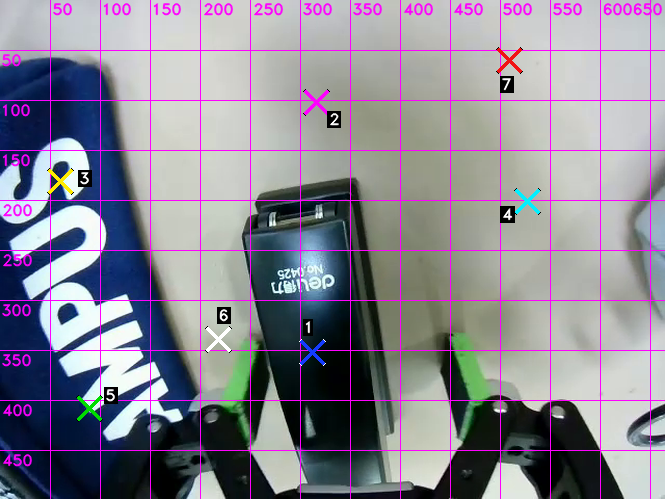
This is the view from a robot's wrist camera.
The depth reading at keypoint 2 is 10.8cm.
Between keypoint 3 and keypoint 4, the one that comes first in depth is keypoint 3.
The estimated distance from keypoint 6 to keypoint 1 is 6.1cm.
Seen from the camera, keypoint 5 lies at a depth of 11.9cm.
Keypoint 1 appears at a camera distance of 10.6cm.
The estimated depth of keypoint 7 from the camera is 9.7cm.
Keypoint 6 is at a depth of 15.0cm.
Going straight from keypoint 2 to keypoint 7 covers 6.2cm.
